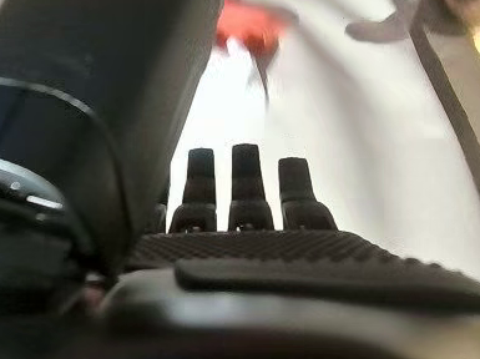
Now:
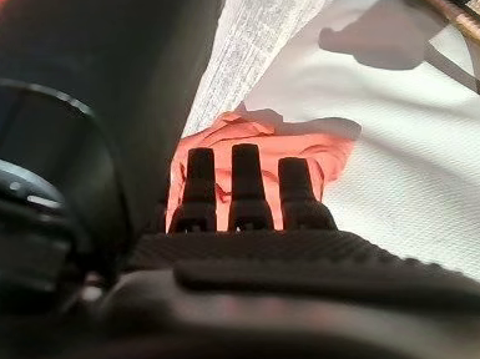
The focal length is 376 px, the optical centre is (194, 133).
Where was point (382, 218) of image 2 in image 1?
[275, 93]
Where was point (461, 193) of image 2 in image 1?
[342, 91]
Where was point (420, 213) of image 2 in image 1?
[304, 96]
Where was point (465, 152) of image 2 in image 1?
[363, 63]
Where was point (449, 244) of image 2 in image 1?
[312, 121]
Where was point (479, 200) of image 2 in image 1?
[352, 98]
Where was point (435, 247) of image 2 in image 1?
[302, 121]
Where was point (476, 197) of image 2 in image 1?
[351, 96]
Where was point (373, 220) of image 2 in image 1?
[269, 92]
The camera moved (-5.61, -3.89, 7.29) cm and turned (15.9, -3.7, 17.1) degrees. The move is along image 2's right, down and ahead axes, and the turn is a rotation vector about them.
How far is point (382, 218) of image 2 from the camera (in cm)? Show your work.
Match in image 1: (275, 93)
Lens distortion: small
Without the rotation = (275, 93) rotated by (-15.9, 3.7, -17.1) degrees = (301, 170)
Parallax in x = 301 − 382 = -81 px
Pixels from centre = 301 − 194 = 107 px
Depth = (focal length × move right − pixels from centre × move ahead) / parallax = (376 × (-5.61) − 107 × 7.29) / (-81) = (-2109.36 − 780.03) / (-81) = -2889.39 / (-81) = 35.7 cm
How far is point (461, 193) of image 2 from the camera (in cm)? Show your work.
Match in image 1: (342, 91)
Lens distortion: small
Without the rotation = (342, 91) rotated by (-15.9, 3.7, -17.1) degrees = (365, 148)
Parallax in x = 365 − 461 = -96 px
Pixels from centre = 365 − 194 = 171 px
Depth = (focal length × move right − pixels from centre × move ahead) / parallax = (376 × (-5.61) − 171 × 7.29) / (-96) = (-2109.36 − 1246.59) / (-96) = -3355.95 / (-96) = 35.0 cm
